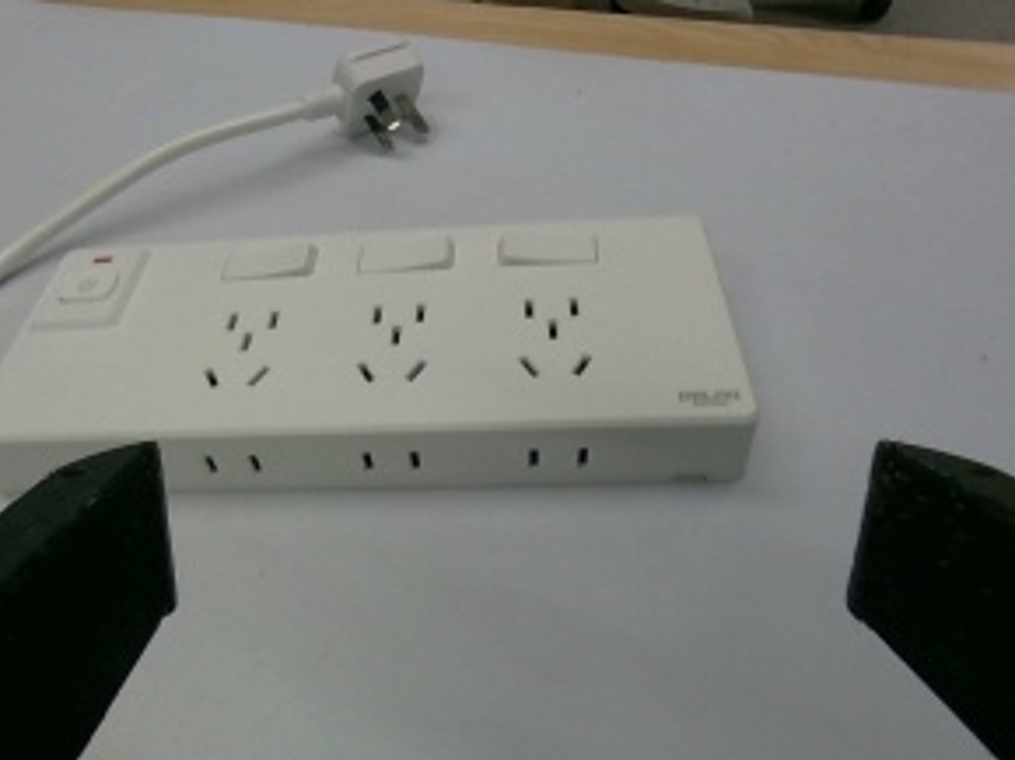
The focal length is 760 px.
Turn the image a quarter turn anticlockwise: which of the power strip or the plug is then nearer the left-hand edge? the plug
Would `dist(the plug) < dist(the power strip)` evaluate to true, with dist measured from the camera? no
